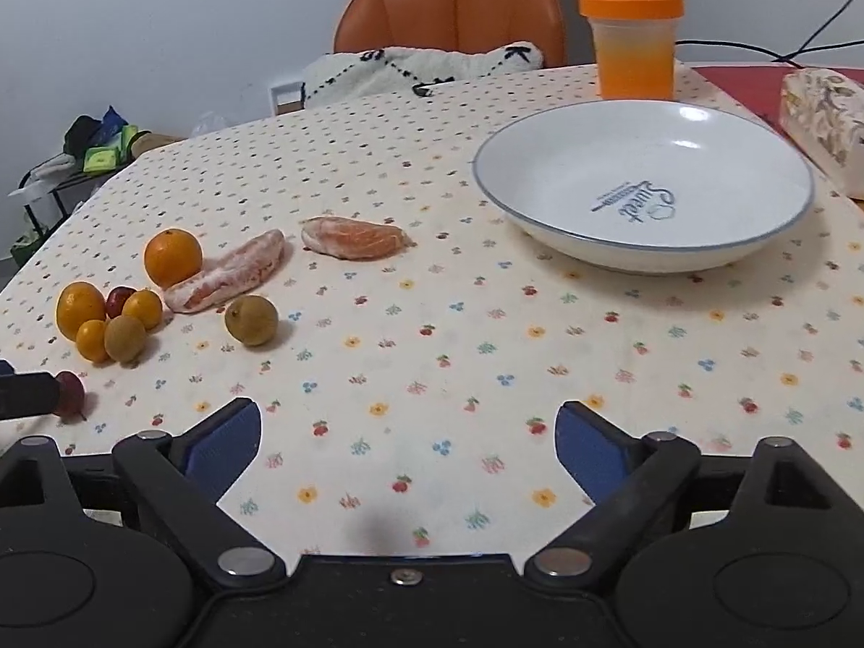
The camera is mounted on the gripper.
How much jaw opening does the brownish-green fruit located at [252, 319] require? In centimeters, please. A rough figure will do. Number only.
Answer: 3
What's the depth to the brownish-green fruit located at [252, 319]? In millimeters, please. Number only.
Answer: 263
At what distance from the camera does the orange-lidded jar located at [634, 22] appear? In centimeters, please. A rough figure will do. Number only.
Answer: 41
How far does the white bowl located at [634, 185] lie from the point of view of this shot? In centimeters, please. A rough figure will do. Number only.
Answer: 32
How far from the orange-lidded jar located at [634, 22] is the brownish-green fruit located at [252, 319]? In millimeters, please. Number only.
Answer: 399
